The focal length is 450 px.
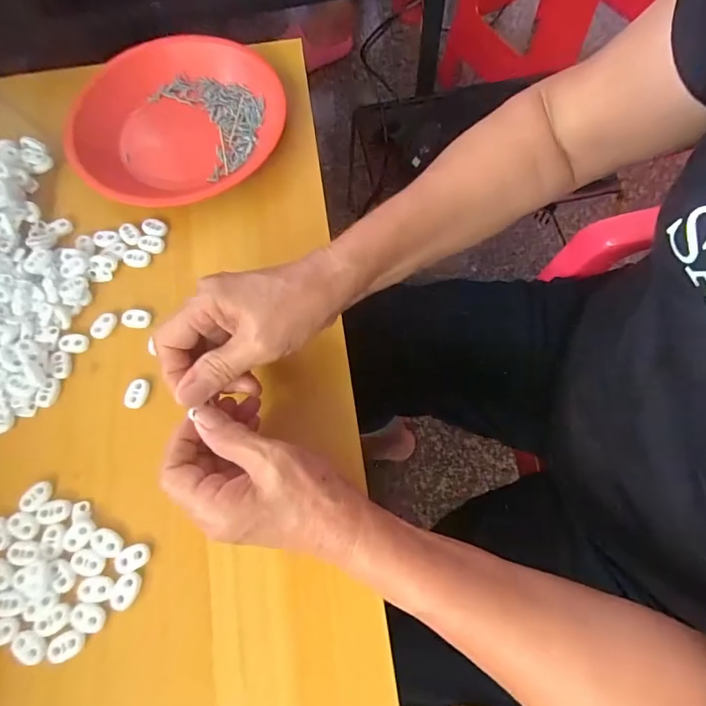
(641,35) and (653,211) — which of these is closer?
(641,35)

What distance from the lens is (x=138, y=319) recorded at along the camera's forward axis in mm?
368

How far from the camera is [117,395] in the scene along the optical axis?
351mm

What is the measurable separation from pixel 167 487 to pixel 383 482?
60.7 centimetres

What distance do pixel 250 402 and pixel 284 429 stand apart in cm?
5.2

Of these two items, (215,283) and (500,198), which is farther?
(500,198)

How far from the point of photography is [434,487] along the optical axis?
2.704 ft

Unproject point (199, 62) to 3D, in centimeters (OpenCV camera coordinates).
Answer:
(-15.2, -28.7, 44.1)

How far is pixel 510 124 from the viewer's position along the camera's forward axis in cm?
31.8

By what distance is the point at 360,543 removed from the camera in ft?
0.852

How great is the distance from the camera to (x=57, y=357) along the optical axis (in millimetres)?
359

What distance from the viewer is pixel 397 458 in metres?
0.820

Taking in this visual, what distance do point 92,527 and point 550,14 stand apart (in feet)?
4.589

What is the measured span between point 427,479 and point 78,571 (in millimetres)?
616

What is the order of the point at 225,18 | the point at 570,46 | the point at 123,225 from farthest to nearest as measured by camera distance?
the point at 570,46
the point at 225,18
the point at 123,225

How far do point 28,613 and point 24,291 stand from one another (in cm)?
23.2

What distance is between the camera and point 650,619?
0.841 ft

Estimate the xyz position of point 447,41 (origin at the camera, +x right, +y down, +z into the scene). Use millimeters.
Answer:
(238, -781, 1100)

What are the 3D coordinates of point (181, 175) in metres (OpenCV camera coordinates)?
(-0.156, -0.162, 0.411)

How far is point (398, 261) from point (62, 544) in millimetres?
300

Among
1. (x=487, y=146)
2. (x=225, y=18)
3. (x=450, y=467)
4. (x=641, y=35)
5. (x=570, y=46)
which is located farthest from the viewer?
(x=570, y=46)

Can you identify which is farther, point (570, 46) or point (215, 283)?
point (570, 46)

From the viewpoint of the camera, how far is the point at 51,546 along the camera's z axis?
316 millimetres
